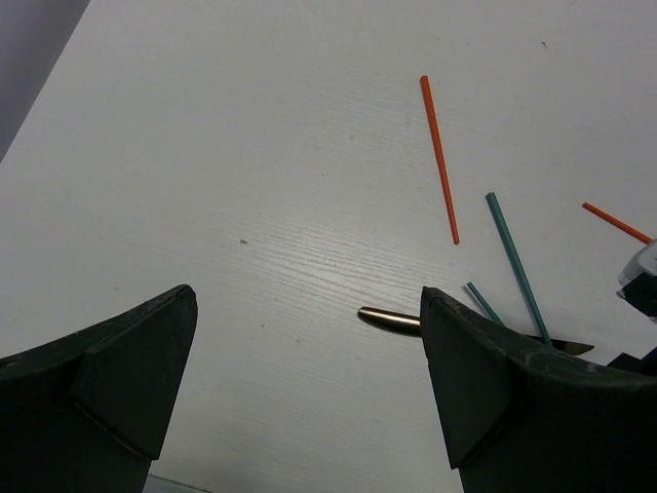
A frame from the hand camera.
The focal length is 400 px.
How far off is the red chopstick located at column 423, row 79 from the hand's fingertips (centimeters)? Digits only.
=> 36.8
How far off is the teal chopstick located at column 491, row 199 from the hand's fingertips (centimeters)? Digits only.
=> 31.1
